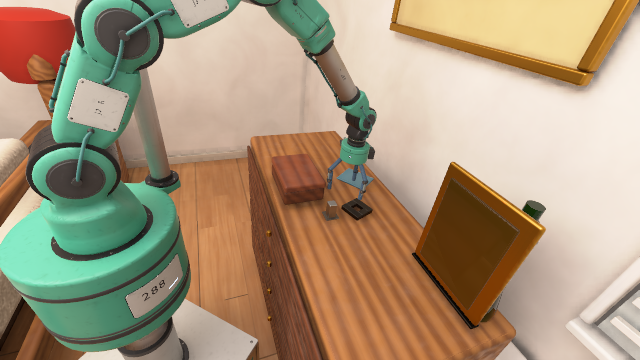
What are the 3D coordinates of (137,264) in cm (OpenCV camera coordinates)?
(-39.2, 18.2, 62.2)

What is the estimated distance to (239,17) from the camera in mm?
2314

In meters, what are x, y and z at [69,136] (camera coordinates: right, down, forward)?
(-0.439, -0.076, 0.507)

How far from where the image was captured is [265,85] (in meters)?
2.684

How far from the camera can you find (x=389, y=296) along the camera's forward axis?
798 mm

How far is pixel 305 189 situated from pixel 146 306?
1.902 ft

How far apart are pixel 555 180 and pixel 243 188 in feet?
7.155

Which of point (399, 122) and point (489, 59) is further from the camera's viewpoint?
point (399, 122)

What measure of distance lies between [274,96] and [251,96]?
217 mm

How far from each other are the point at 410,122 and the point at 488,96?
1.418 feet

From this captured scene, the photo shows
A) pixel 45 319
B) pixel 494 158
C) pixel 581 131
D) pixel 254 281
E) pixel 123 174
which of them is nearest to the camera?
pixel 45 319

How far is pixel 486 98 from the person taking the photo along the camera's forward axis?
1018mm

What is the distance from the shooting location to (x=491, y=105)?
1.004 meters

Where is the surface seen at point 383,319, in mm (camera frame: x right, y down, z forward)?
(162, 357, 740)

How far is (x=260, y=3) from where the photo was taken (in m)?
0.576

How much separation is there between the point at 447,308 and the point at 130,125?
2.720 m

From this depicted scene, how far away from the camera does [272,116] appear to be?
2.876 m

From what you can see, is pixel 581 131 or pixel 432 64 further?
pixel 432 64

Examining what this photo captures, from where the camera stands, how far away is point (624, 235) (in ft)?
2.338

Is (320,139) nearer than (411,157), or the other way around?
(411,157)

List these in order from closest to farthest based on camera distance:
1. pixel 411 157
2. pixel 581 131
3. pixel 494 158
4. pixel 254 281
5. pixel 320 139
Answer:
pixel 581 131 < pixel 494 158 < pixel 411 157 < pixel 320 139 < pixel 254 281

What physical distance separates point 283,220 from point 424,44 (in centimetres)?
97.3

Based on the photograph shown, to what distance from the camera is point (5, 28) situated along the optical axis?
1.452 metres
